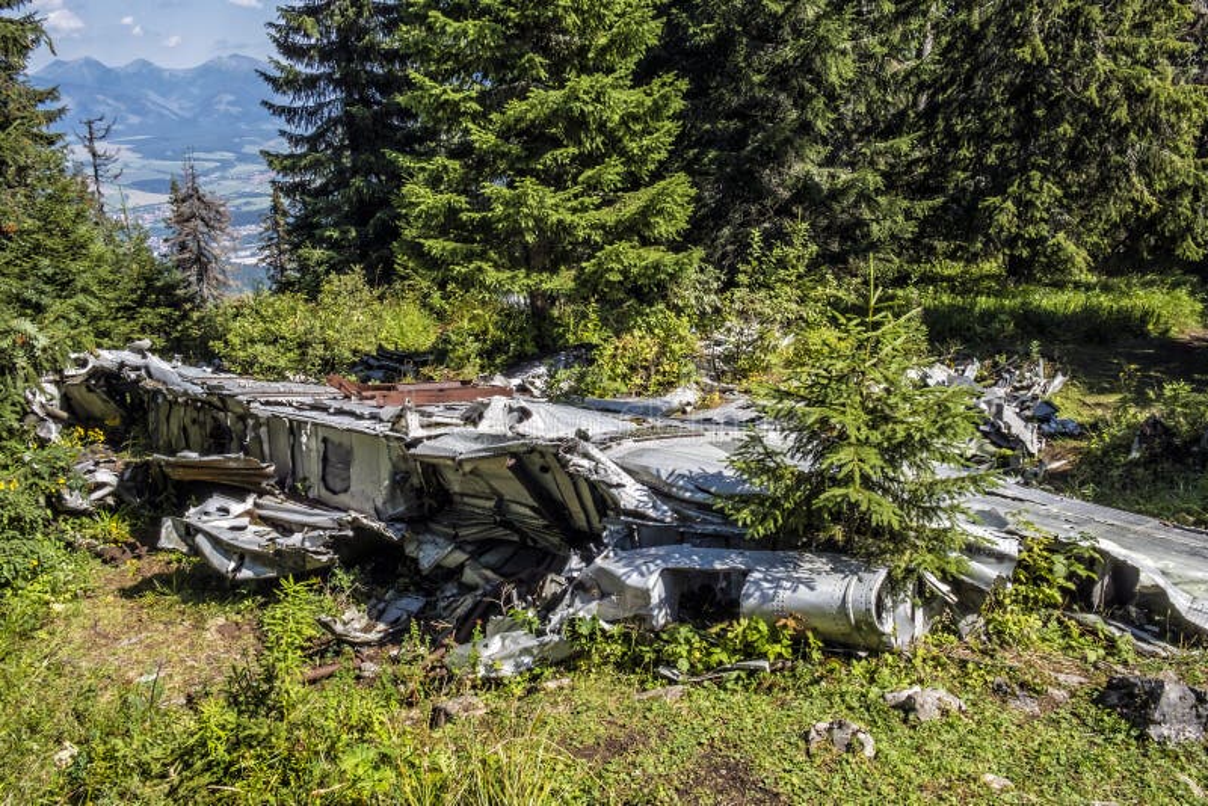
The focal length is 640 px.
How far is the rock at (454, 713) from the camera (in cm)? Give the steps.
Opposite edges: (429, 718), (484, 702)
Actual span ≈ 34.8 cm
Span in the image = √((484 − 429)² + (718 − 702)²) = 57 px
Distance from the camera = focal length × actual span ÷ span in the image = 640 × 34.8 ÷ 57 = 390.7 cm
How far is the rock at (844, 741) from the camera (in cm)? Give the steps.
Opposite edges: (804, 738), (875, 745)
Actual span ≈ 36.8 cm
Span in the image = √((875 − 804)² + (745 − 738)²) = 71 px
Distance from the camera = focal length × actual span ÷ span in the image = 640 × 36.8 ÷ 71 = 331.7 cm
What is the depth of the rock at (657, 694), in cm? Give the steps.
Opposite edges: (636, 693), (685, 693)
Actual span ≈ 29.7 cm
Span in the image = 685 − 636 = 49 px
Distance from the camera = focal length × actual span ÷ span in the image = 640 × 29.7 ÷ 49 = 387.9 cm
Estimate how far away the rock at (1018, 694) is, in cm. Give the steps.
Opposite edges: (990, 684), (1040, 712)
Actual span ≈ 32.4 cm
Span in the image = √((1040 − 990)² + (712 − 684)²) = 57 px
Distance from the camera = focal length × actual span ÷ span in the image = 640 × 32.4 ÷ 57 = 363.8 cm
